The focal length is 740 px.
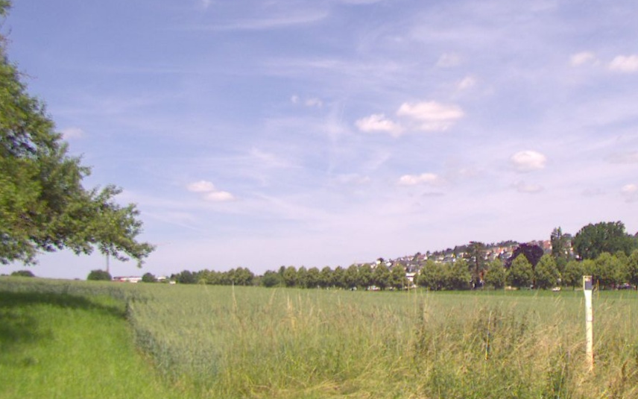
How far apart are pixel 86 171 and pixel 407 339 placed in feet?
53.6

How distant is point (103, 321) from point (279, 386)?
11.2m

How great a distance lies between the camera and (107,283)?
95.9 feet

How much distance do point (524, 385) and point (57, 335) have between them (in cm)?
1096

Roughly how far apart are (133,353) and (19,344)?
2.07 meters

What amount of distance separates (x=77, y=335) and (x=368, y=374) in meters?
8.89

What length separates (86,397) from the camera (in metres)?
9.19

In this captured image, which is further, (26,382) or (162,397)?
(26,382)

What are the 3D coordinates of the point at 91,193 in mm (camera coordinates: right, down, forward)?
(-6799, -112, 23236)

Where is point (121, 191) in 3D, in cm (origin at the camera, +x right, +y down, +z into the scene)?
(-625, -21, 2445)

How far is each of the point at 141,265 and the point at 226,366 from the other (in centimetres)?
1429

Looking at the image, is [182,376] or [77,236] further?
[77,236]

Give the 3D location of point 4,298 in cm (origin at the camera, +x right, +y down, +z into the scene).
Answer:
(-988, 308, 2434)

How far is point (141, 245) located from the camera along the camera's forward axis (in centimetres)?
2314

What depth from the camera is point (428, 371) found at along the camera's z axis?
27.5 ft

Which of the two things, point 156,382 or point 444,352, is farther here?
point 156,382

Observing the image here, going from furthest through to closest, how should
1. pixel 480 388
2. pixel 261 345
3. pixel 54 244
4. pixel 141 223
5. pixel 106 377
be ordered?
1. pixel 54 244
2. pixel 141 223
3. pixel 106 377
4. pixel 261 345
5. pixel 480 388

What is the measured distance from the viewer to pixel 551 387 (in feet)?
23.9

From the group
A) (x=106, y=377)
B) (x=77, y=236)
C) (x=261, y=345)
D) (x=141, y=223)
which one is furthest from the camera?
(x=141, y=223)

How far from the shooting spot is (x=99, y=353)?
44.3ft

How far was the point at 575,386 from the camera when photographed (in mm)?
7299

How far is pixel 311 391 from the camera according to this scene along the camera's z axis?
883 centimetres

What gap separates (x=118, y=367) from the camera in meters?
12.0
